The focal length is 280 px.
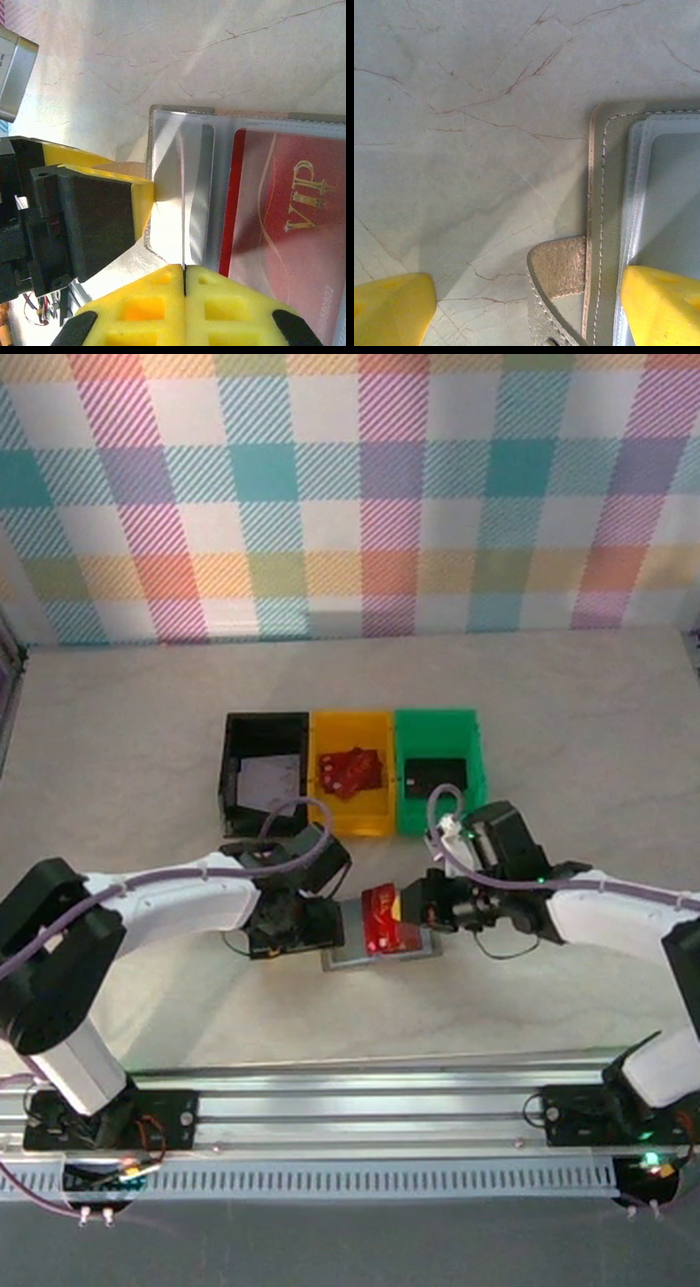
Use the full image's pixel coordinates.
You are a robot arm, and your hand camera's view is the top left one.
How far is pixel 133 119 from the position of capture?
214 millimetres

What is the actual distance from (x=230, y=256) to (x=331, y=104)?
8.0 centimetres

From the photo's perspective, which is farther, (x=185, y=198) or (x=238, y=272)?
(x=185, y=198)

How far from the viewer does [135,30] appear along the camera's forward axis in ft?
0.665

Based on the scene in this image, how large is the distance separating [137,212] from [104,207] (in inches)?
0.81

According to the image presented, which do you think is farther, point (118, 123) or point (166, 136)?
point (118, 123)

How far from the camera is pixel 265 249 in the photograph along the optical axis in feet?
0.398

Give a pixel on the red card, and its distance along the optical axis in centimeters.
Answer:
(292,210), 11.1 centimeters

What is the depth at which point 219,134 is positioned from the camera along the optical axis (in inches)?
5.46

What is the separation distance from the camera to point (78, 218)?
0.139 meters

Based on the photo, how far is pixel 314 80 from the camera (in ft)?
0.364

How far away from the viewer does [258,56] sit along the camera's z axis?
0.129 meters

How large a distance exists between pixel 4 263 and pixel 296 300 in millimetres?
132

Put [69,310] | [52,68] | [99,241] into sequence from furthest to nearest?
[69,310] → [52,68] → [99,241]

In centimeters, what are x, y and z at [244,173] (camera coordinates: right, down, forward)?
(3.2, 0.0, 12.7)

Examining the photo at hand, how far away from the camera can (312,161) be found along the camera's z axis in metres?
0.104

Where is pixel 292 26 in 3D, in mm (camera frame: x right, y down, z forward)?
(50, -61, 116)

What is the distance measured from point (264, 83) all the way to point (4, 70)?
0.127 meters
